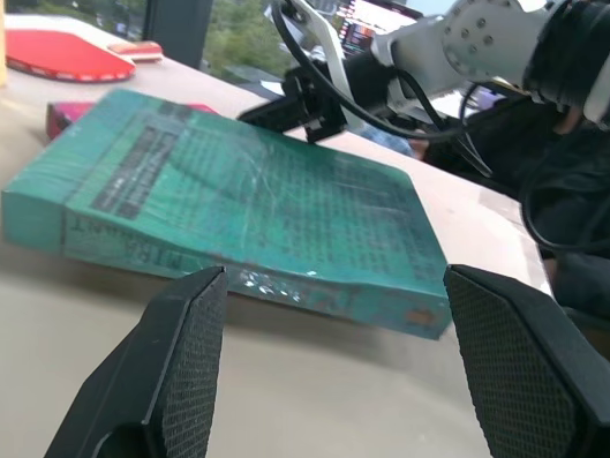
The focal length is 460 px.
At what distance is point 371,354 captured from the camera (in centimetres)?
26.3

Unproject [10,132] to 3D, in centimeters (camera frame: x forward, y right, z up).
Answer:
(35.9, -23.4, 7.7)

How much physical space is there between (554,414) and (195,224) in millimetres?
196

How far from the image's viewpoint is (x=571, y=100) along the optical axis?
0.28 metres

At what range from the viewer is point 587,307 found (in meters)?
0.77

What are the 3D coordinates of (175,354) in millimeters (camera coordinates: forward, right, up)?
(66, -19, -19)

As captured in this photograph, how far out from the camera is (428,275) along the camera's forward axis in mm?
261

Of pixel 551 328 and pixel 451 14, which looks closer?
pixel 551 328

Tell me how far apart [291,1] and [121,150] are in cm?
15.5

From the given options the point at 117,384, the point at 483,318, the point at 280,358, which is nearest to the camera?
the point at 117,384

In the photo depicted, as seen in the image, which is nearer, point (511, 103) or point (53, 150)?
point (53, 150)

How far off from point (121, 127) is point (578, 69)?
0.28 metres

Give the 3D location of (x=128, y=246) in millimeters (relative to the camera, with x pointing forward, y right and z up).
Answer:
(221, -86, -9)

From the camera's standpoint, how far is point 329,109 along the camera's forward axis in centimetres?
34.3

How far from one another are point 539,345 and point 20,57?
1.859 ft

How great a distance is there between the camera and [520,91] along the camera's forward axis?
0.30 meters

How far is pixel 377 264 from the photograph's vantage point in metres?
0.26

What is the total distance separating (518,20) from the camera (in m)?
0.28

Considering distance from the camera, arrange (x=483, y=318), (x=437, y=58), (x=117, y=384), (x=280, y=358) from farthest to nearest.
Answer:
(x=437, y=58), (x=280, y=358), (x=483, y=318), (x=117, y=384)

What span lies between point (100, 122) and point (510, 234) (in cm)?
43.9

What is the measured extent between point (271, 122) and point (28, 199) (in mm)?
196

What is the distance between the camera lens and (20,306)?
0.21 meters

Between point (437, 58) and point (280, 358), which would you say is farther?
point (437, 58)
